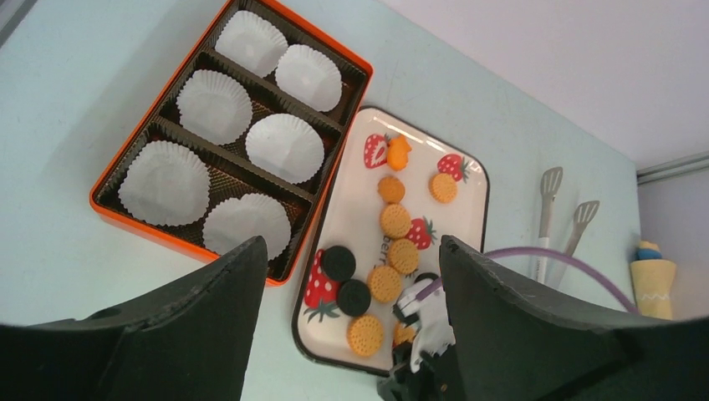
Question: Figure out the depth difference between the point at (683,75) and the closer point at (388,264)
1: 7.1 cm
2: 12.1 cm
Answer: 2

Question: Of the point at (172,162) and the point at (492,154), which lies nearer to the camera?
1: the point at (492,154)
2: the point at (172,162)
Answer: 2

Question: How far from the camera would you say the point at (320,278) is?
1: 20.6 cm
2: 94.2 cm
3: 201.2 cm
4: 44.1 cm
Answer: 4

Question: Estimate the distance that separates the point at (388,264) and the point at (172,162).
1: 64.9 cm
2: 29.6 cm
3: 13.5 cm
Answer: 2

Question: How much distance lies between the point at (667,301) and the point at (320,278), point to point?
1: 141.6 cm
2: 34.9 cm
3: 70.3 cm
Answer: 3

Question: Is the separation between the point at (667,301) and the camera under 53 cm?
1: Yes
2: No
Answer: 2

